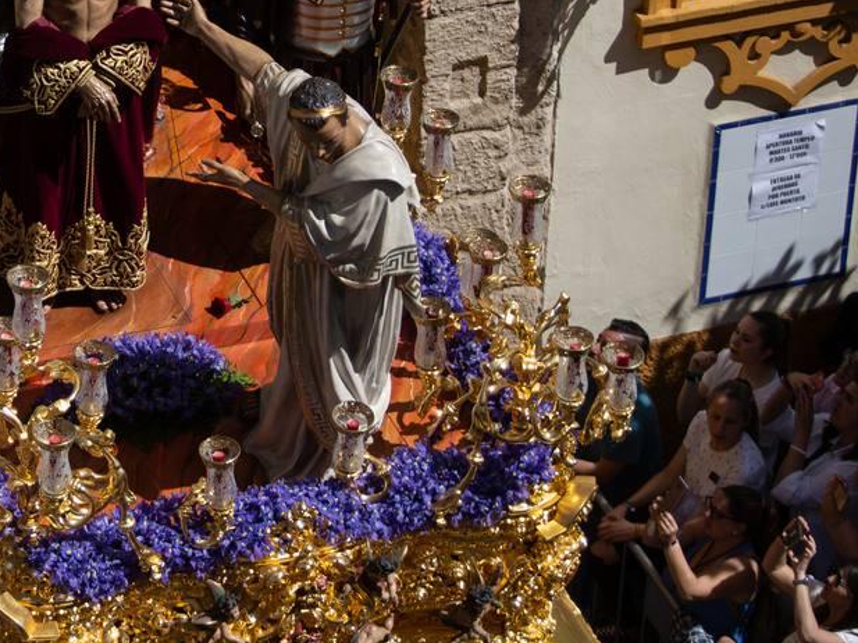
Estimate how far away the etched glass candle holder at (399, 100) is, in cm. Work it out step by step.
Opposite edges: (400, 65), (396, 142)
Physical size ≈ 33.6 cm
Apparent size = √((400 − 396)² + (142 − 65)²) = 77 px
Focal length ≈ 2950 px
Depth = focal length × physical size ÷ apparent size = 2950 × 33.6 ÷ 77 = 1287.3 cm
